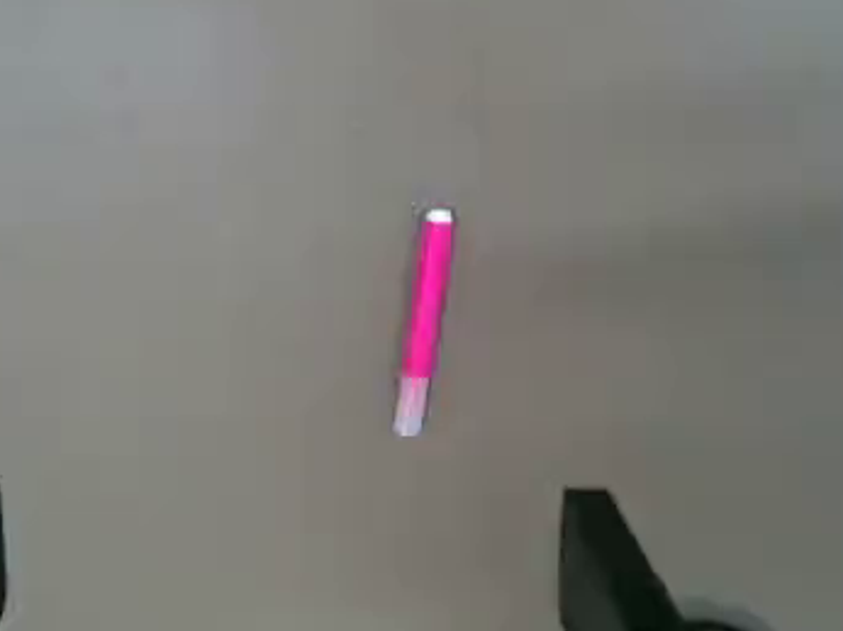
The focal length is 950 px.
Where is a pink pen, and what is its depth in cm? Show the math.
Location: (434, 257)
Edges: (409, 433), (441, 207)
Size in pixels = sqrt((441 - 409)^2 + (433 - 207)^2) = 228 px
Real size: about 13.3 cm
Distance = focal length * real size / size in pixels = 950 * 13.3 / 228 = 55.4 cm
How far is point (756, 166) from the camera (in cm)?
52.1
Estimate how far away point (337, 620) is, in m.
0.571
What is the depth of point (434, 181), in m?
0.534
